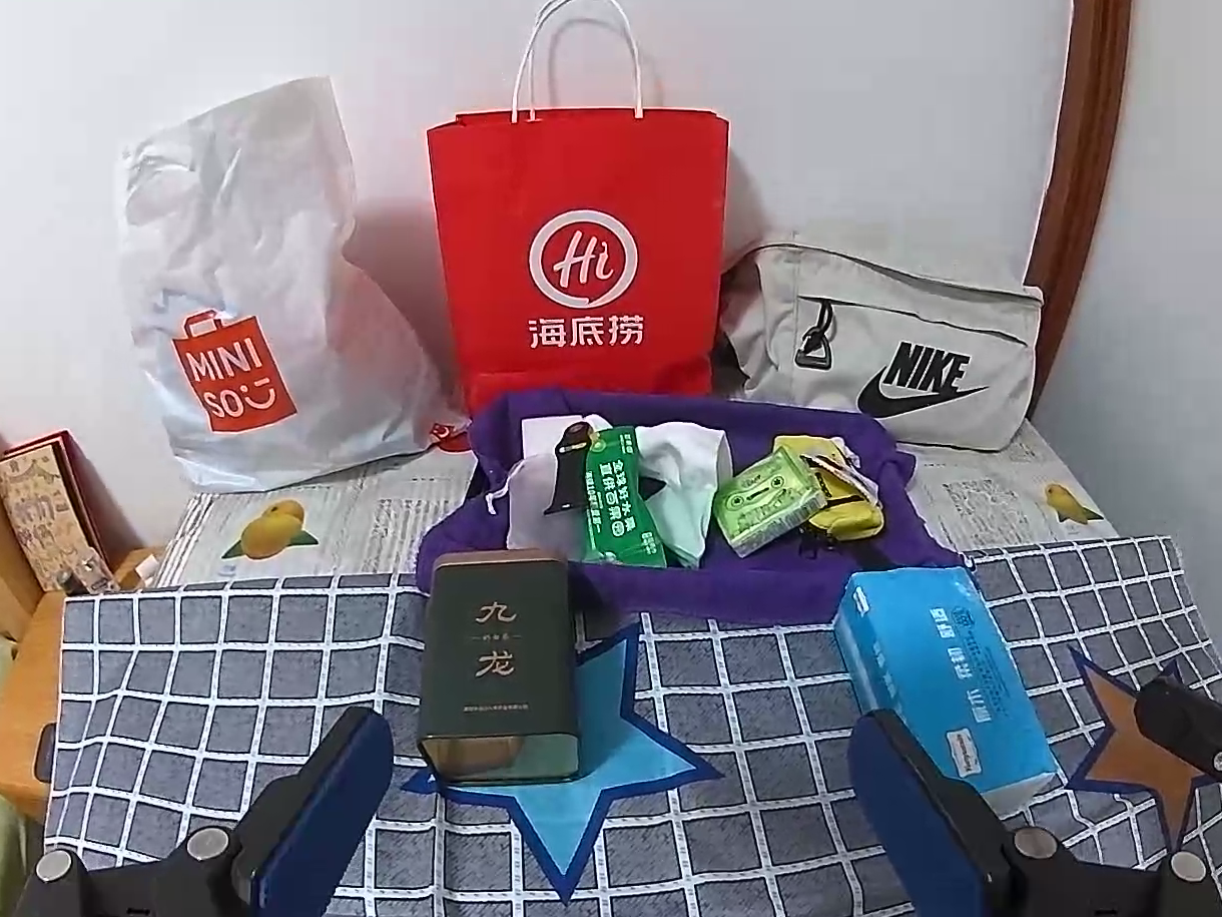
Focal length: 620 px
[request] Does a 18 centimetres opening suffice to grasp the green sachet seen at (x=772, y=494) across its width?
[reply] Yes
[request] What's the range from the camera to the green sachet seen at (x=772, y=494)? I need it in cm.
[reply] 42.2
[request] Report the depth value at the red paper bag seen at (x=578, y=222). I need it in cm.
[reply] 42.7
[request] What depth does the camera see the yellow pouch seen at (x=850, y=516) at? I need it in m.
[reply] 0.415
